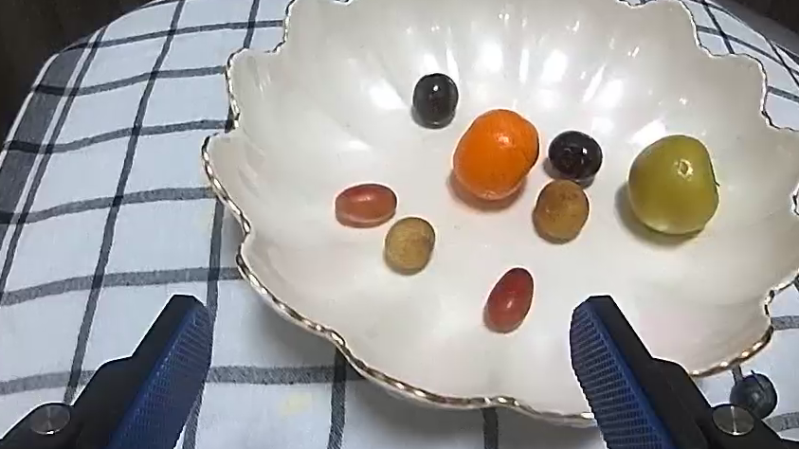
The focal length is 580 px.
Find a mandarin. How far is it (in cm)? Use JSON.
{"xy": [499, 145], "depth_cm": 26.7}
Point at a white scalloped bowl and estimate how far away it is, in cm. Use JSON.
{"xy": [557, 51], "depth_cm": 34.6}
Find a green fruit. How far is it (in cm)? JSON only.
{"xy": [673, 188], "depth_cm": 24.7}
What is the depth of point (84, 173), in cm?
30.9
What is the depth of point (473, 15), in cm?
35.0
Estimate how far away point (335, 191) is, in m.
0.29
